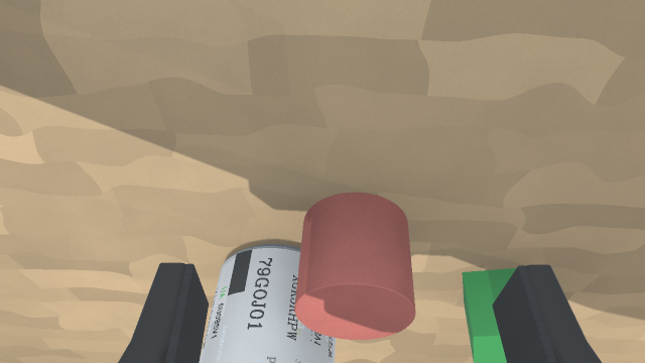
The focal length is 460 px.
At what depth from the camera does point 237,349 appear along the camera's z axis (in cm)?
16.3

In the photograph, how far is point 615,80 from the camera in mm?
128

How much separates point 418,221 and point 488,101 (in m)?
0.06

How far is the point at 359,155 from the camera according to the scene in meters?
0.15

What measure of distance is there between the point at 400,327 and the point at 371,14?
10.6cm

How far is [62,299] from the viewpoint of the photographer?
24.6cm

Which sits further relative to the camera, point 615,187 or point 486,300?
point 486,300

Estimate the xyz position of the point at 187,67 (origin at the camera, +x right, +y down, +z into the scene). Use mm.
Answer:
(-39, -33, 133)

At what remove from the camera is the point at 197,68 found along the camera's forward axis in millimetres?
133

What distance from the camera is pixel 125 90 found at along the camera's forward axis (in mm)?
140

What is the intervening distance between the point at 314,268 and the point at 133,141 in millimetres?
75

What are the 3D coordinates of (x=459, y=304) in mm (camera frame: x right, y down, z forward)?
(67, 60, 226)

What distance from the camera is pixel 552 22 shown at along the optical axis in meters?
0.12

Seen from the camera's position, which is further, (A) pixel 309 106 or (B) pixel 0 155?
(B) pixel 0 155

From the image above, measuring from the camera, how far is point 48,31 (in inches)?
4.99

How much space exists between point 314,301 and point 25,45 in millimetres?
115

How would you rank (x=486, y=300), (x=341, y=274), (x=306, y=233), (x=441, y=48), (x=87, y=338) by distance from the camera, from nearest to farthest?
(x=441, y=48) < (x=341, y=274) < (x=306, y=233) < (x=486, y=300) < (x=87, y=338)
